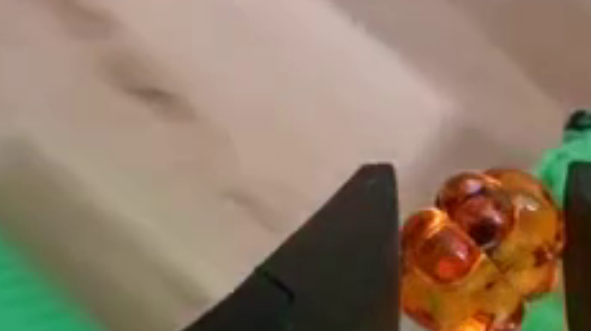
depth from camera for the small translucent orange-red plastic trinket
In millimetres, please. Number only. -> 102
With the gripper opened to 37 millimeters, will the small translucent orange-red plastic trinket fit between the fingers? -> Yep.
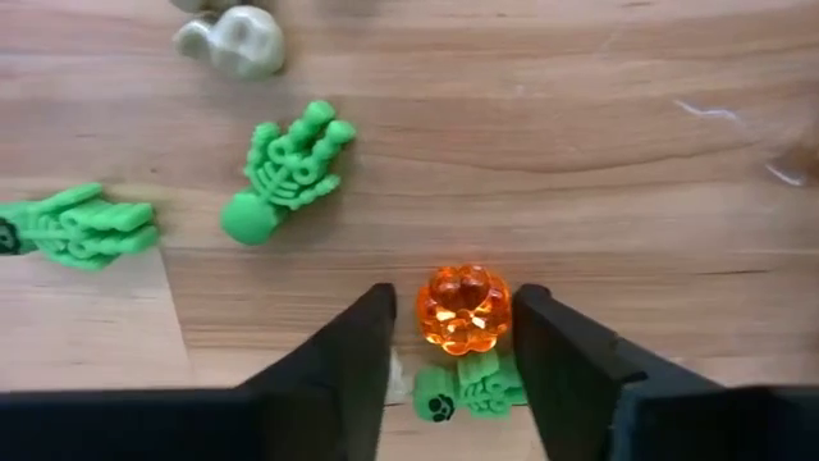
depth from camera for the green skeleton near (x=83, y=229)
In millimetres, please. Number only. -> 89
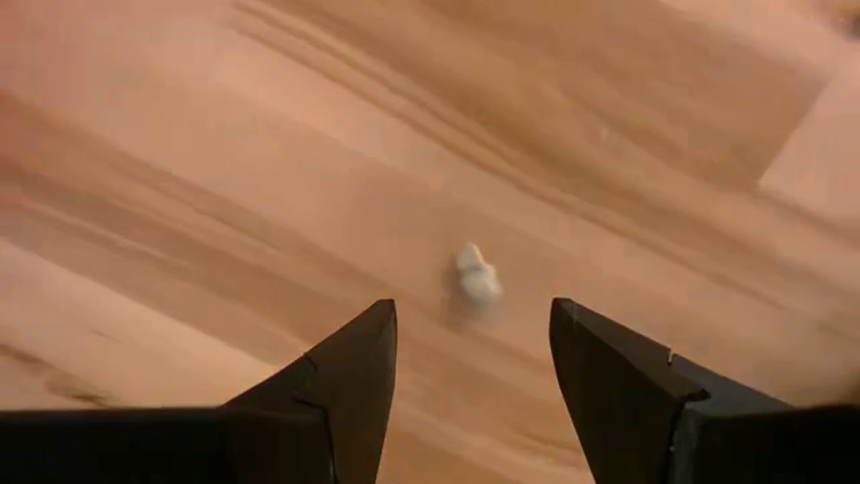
depth from camera for the small pale whitish trinket
In millimetres, please. Number only. -> 145
